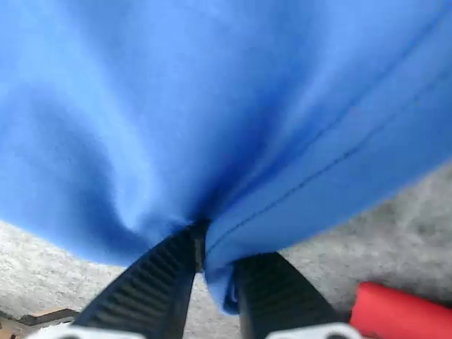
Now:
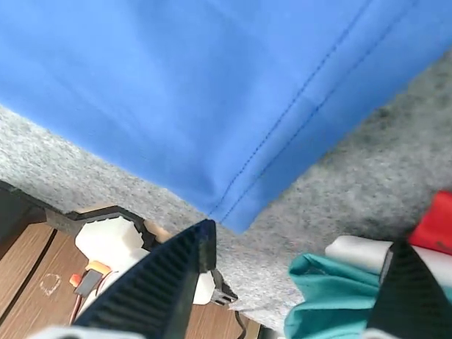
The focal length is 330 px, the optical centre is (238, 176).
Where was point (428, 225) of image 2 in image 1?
[361, 313]
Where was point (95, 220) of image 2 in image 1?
[50, 325]
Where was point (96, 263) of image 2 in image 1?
out of view
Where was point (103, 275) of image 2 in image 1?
out of view
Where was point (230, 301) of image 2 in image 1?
out of view
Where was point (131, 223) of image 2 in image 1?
hidden
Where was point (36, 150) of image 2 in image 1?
out of view
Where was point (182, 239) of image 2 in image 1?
on the gripper
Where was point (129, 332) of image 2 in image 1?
on the gripper
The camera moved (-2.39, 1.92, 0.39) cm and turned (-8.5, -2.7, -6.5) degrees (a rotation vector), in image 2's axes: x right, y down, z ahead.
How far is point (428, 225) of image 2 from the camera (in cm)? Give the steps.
Same point in image 1: (361, 313)
Lens distortion: small
Corrected for the turn = (361, 313) rotated by (8.5, 2.7, 6.5) degrees = (359, 274)
Parallax in x = 359 - 428 = -69 px
Pixels from centre = 359 - 238 = 121 px
Depth = (focal length × move right - pixels from centre × move ahead) / parallax = (330 × (-2.39) - 121 × 0.39) / (-69) = (-788.7 - 47.19) / (-69) = -835.89 / (-69) = 12.1 cm
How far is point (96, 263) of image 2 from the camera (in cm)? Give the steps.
Same point in image 1: out of view, so can't triangulate
Depth ≈ 25.7 cm
